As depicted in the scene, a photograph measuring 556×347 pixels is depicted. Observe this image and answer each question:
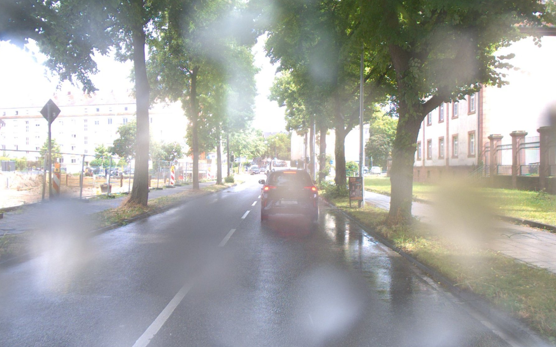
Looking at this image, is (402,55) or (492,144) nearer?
(402,55)

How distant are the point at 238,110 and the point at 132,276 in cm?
4061

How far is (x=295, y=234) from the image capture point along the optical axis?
12484 mm

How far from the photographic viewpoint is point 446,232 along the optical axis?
12072mm

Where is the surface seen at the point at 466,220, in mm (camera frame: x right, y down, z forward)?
(5687, 1337, 14995)

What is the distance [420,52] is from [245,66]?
21.2 m

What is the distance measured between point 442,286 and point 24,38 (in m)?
7.53

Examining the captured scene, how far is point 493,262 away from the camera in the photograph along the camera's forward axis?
7.99 m

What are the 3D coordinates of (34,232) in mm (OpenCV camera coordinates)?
(-6122, 1421, 12754)

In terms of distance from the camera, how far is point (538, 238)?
10.8 metres

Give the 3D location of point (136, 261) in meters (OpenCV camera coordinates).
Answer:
(-2.54, 1.50, 9.06)

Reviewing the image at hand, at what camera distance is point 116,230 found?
1439 centimetres

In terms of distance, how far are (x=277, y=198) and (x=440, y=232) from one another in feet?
16.2

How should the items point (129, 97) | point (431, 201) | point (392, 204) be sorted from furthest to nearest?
point (129, 97)
point (431, 201)
point (392, 204)

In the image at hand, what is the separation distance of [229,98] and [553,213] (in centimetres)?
3056

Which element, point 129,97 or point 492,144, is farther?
point 492,144

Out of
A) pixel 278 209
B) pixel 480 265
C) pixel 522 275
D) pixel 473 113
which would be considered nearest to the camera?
pixel 522 275

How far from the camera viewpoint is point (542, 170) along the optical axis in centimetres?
2908

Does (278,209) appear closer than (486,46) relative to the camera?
No

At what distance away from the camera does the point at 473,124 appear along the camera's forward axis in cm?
3961

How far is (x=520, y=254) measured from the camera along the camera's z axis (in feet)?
29.6

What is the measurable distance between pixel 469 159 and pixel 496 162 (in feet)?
15.8

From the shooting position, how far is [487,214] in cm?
1562
